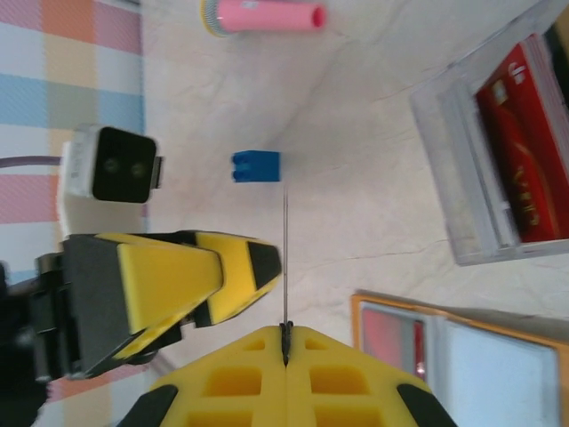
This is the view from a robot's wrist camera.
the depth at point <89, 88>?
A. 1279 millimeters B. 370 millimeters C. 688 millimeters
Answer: C
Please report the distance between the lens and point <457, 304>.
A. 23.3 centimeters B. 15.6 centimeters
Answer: A
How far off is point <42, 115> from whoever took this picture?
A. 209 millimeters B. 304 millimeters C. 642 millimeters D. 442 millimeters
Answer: C
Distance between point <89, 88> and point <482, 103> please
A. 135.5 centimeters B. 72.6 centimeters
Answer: B
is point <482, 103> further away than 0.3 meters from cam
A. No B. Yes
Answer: A
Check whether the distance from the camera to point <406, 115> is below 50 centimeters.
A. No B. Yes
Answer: B
